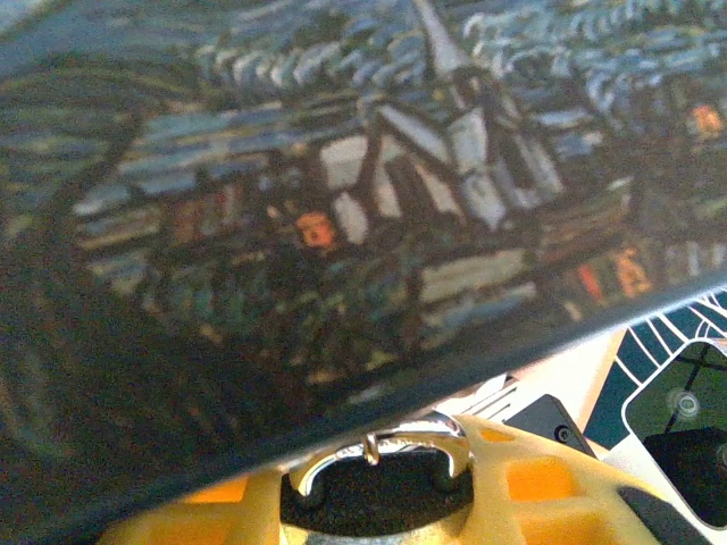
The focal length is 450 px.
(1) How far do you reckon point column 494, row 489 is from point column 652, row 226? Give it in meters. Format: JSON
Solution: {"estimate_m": 0.046}
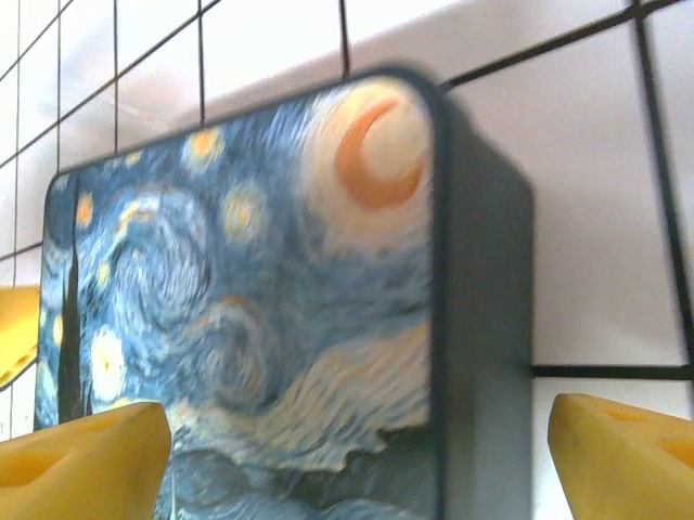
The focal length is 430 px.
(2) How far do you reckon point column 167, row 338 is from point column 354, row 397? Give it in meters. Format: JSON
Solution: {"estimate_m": 0.061}
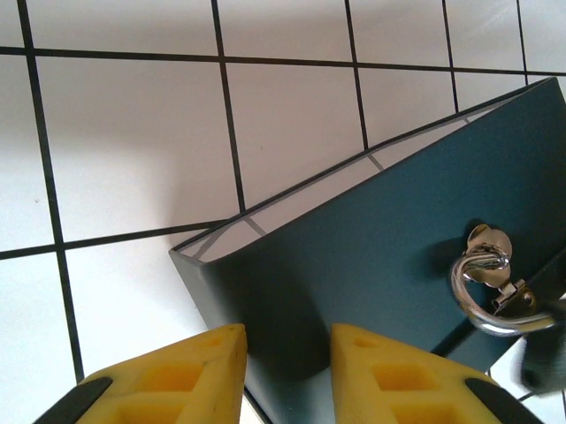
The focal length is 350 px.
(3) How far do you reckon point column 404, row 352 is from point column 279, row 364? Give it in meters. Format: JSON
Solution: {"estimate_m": 0.033}
